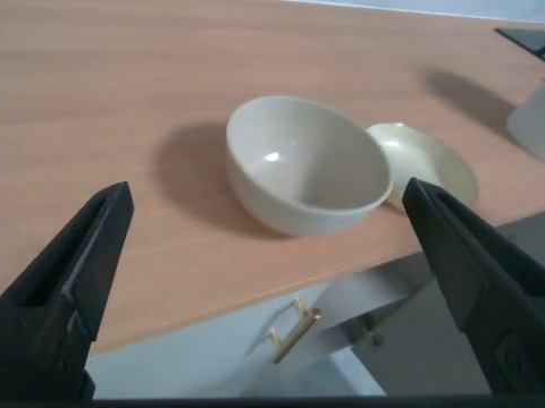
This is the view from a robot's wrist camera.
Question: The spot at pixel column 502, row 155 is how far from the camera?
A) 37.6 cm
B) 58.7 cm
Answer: B)

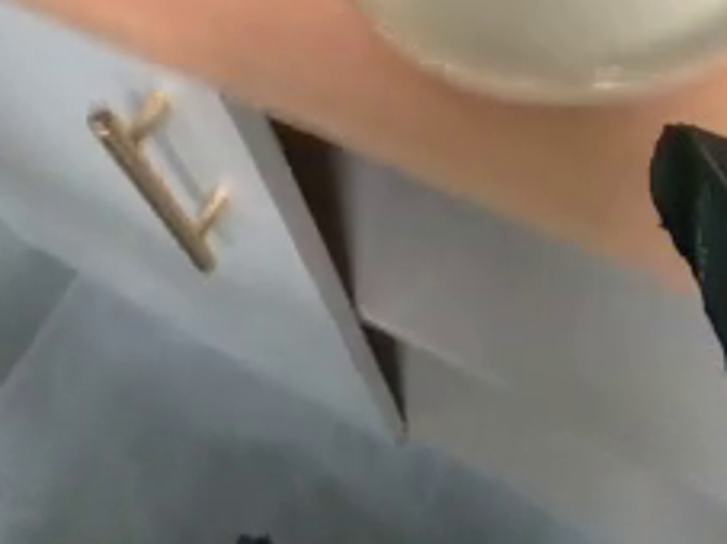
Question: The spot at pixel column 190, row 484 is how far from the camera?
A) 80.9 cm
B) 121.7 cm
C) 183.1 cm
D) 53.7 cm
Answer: B)

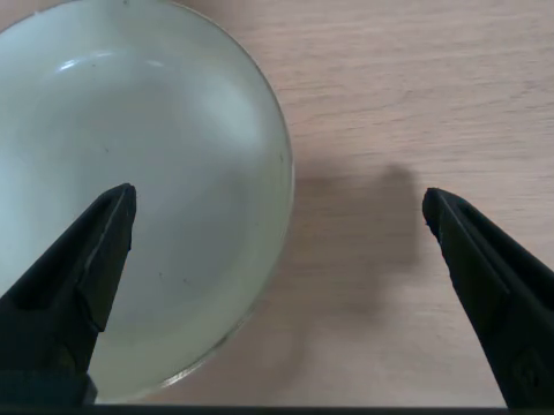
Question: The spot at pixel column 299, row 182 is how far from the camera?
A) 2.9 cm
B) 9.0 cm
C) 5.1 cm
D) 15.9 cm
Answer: D)

